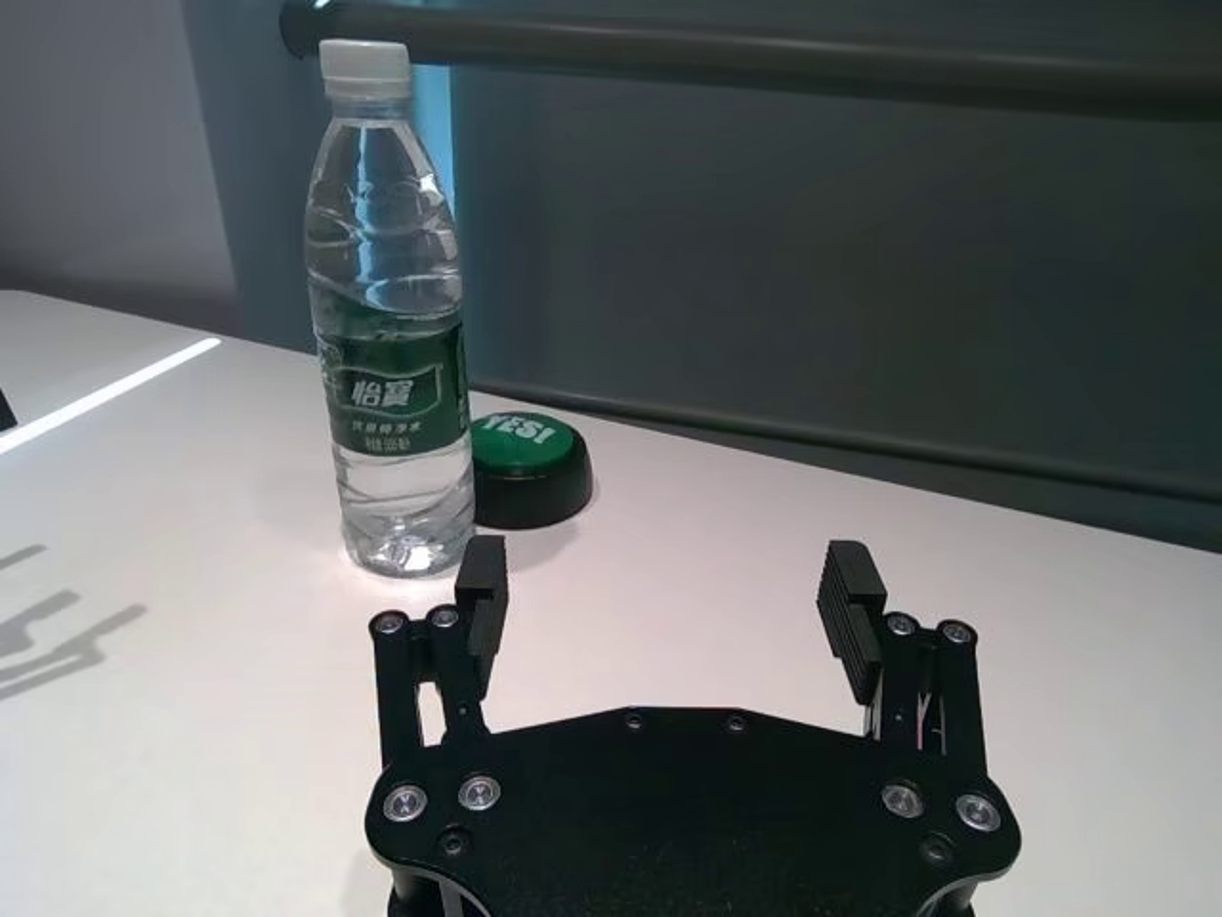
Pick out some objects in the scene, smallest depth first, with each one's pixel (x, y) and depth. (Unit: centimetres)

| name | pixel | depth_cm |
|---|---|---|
| clear plastic water bottle | [382, 255] | 29.0 |
| green push button | [529, 469] | 39.8 |

